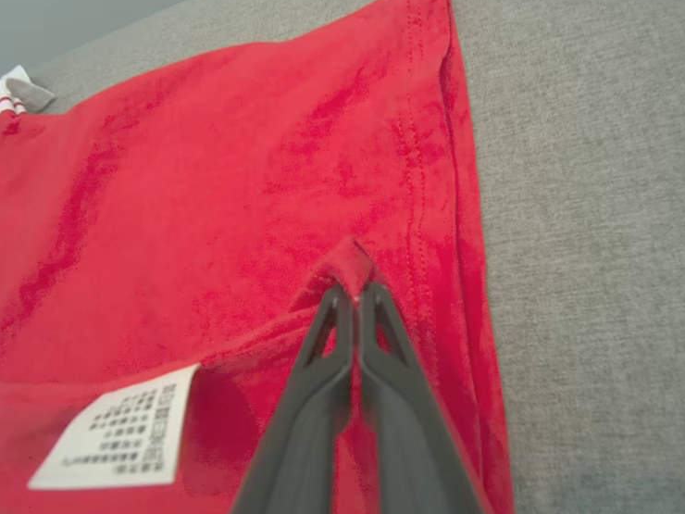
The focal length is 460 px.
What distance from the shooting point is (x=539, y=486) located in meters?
0.125

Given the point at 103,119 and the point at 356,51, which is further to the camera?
the point at 103,119

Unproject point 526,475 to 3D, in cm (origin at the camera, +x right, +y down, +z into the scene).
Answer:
(5.2, 6.1, 12.7)

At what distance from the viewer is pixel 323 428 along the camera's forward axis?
0.069 m

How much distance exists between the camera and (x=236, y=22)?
0.902ft

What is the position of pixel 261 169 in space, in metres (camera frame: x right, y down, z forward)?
(-0.035, -0.038, 0.198)

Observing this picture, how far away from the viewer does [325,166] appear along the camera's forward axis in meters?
0.189

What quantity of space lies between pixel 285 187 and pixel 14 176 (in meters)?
0.191

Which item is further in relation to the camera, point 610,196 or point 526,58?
point 526,58

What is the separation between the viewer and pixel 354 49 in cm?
20.5

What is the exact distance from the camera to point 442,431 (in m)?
0.066

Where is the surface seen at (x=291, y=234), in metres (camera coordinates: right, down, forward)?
(-0.020, -0.009, 0.180)

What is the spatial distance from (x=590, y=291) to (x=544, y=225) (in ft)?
0.085

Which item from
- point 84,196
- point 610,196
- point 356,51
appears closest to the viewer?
point 610,196

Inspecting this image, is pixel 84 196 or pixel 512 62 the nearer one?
pixel 512 62

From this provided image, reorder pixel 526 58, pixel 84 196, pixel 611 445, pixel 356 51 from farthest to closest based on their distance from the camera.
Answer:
pixel 84 196
pixel 356 51
pixel 526 58
pixel 611 445

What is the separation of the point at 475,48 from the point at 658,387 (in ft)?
0.478

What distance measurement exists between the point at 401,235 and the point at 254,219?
0.064m

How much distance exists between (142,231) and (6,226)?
0.357ft

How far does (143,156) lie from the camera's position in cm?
22.4

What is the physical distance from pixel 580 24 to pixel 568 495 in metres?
0.171

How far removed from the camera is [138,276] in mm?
199

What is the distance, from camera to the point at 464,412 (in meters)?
0.130
